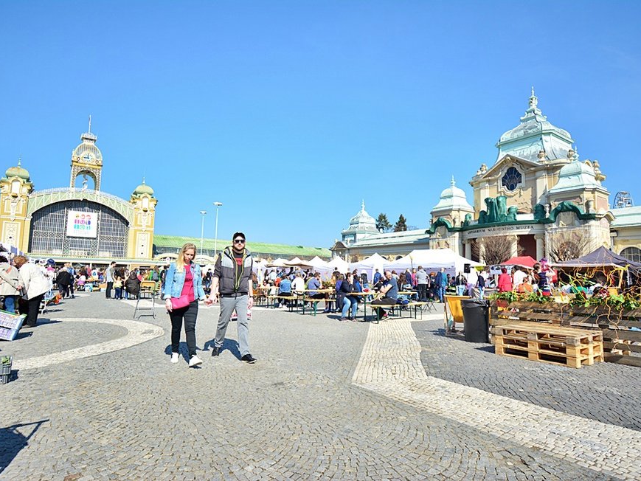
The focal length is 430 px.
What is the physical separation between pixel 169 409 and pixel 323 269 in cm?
2717

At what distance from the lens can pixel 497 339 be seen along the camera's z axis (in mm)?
7747

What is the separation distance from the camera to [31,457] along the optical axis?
127 inches

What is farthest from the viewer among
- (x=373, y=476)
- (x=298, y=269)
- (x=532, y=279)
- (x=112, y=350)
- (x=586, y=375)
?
(x=298, y=269)

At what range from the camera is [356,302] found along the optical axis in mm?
13903

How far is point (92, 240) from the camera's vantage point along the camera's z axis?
69780 millimetres

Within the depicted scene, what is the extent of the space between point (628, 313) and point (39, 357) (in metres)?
9.52

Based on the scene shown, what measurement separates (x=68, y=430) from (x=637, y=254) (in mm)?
49933

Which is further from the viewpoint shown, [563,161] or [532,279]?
[563,161]

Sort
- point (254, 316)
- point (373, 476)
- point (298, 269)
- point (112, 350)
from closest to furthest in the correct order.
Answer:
point (373, 476) → point (112, 350) → point (254, 316) → point (298, 269)

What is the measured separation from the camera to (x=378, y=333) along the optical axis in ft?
34.9

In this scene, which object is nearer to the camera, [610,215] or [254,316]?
[254,316]

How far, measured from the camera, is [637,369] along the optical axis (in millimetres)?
6614

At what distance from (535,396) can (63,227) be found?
3047 inches

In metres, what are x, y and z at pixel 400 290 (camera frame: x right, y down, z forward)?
(4.60, 2.86, 24.52)

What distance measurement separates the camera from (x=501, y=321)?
851cm

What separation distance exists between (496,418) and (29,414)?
4548 mm

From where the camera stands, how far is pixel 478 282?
23.1 m

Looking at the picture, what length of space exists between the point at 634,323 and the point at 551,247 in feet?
132

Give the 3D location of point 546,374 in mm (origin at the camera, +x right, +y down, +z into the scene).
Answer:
(3250, 1923, 6158)

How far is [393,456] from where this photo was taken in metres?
3.34

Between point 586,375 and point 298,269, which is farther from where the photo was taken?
point 298,269

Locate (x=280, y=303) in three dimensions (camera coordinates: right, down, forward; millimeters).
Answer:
(-1916, 3042, 20600)
